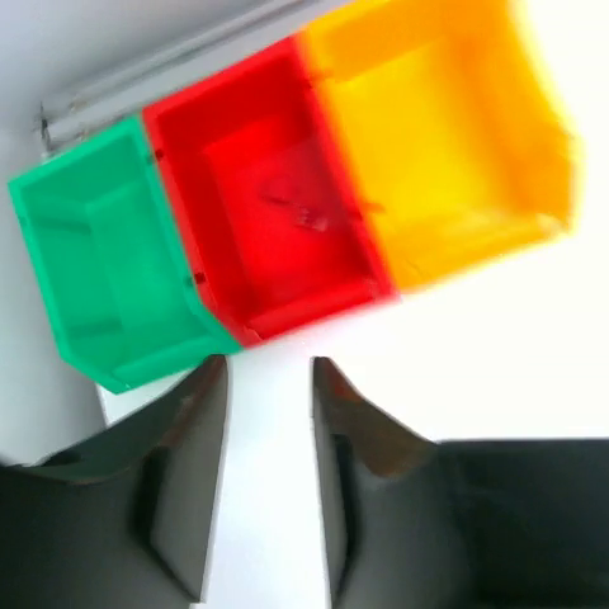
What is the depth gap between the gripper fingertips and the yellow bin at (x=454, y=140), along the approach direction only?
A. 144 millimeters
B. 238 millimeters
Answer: B
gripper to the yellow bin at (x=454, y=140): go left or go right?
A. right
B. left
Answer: A
